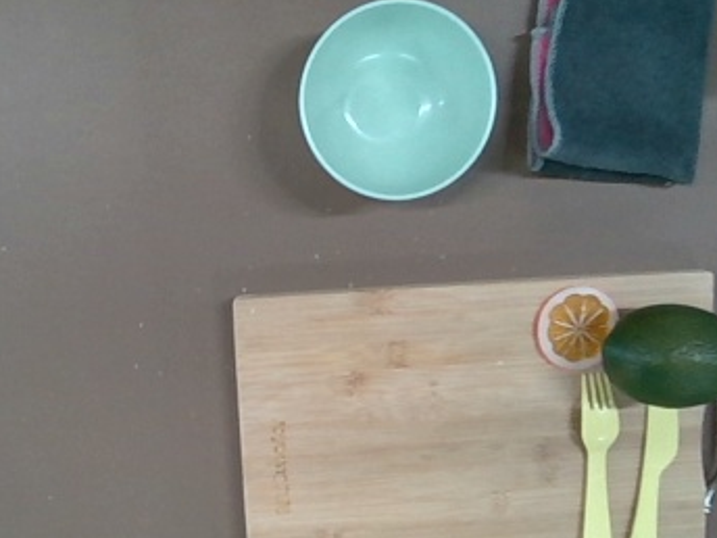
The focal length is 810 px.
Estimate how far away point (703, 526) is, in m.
0.57
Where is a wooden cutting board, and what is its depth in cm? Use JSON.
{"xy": [407, 422], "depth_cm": 55.7}
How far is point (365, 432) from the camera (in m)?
0.56
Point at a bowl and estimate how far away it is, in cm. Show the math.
Pixel: (399, 90)
Edge pixels: (299, 99), (495, 99)
Size in pixels = 495 - 299 = 196 px
Real size ≈ 11.8 cm
Depth = focal length · real size / size in pixels = 810 · 11.8 / 196 = 48.8 cm
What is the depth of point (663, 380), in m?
0.50
